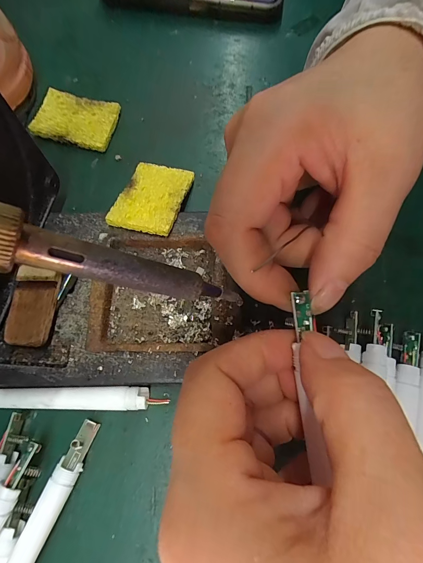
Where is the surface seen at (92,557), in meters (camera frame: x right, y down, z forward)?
(-0.056, 0.129, 0.143)

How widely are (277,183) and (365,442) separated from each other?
77mm

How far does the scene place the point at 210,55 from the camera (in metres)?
0.25

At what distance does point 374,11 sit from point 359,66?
19 millimetres

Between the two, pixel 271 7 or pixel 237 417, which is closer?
pixel 237 417

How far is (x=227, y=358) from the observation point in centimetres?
9.8

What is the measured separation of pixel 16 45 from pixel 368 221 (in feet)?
0.83

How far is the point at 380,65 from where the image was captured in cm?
13.1

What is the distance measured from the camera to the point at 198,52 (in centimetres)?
24.8

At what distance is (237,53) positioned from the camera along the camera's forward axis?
246mm

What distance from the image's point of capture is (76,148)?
216mm

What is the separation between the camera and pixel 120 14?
0.26 m

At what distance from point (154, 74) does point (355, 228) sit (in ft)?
0.72

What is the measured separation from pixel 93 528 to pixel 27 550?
2.7 cm

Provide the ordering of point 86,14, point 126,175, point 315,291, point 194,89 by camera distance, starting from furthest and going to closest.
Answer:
point 86,14, point 194,89, point 126,175, point 315,291

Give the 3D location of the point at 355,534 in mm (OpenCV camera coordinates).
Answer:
(29, 52, 62)

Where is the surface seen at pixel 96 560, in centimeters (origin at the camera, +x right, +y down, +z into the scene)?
(-5.4, 13.0, 14.2)

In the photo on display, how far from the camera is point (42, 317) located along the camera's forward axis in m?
0.16

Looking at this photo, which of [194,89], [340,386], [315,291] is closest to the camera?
[340,386]

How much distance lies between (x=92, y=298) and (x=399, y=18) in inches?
7.35

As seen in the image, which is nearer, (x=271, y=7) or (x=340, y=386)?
(x=340, y=386)

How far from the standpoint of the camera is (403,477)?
0.07 meters

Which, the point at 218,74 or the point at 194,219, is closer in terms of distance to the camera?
the point at 194,219
